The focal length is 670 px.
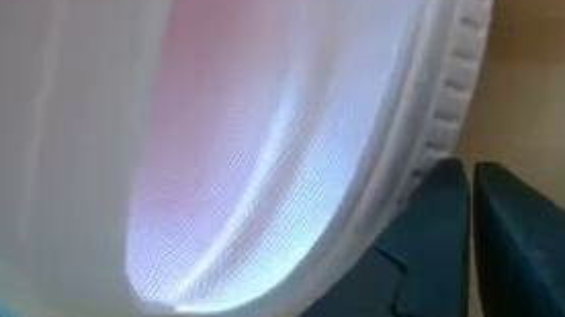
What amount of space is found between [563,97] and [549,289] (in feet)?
0.204

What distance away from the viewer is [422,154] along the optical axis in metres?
0.105

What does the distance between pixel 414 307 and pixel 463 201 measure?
28 mm

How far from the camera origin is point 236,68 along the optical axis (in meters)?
0.127

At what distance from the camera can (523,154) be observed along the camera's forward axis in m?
0.123

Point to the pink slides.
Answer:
(179,99)

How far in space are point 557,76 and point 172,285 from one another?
7.9 centimetres

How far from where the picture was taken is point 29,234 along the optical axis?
14.7 centimetres

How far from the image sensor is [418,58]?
0.100m

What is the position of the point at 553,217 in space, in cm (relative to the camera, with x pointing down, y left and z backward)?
(0.8, -3.3, -8.0)

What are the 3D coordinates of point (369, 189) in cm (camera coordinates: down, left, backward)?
(0.5, -1.4, -10.4)

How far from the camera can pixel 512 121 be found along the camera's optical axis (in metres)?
0.125

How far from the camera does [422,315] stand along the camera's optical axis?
6.1 cm

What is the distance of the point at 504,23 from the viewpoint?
0.128m
